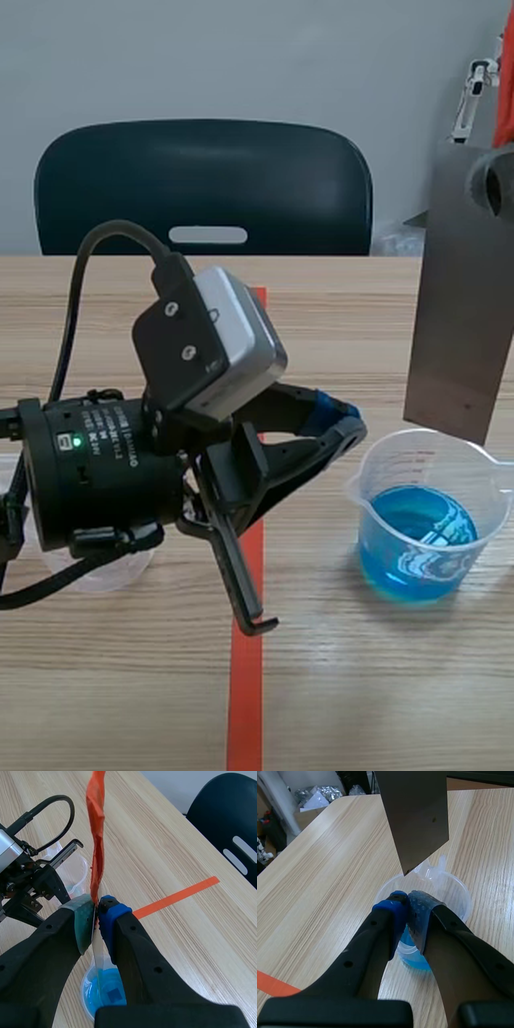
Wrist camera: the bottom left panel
camera-to-spot at pixel (x=6, y=897) distance (millimeters) = 255
the spot at pixel (x=161, y=980) depth (from camera) (millimeters) = 62
larger camera distance the spot at pixel (x=78, y=793) or the spot at pixel (x=191, y=986) = spot at pixel (x=78, y=793)
the spot at pixel (x=6, y=897) / the spot at pixel (x=161, y=980) distance (millimeters) = 254
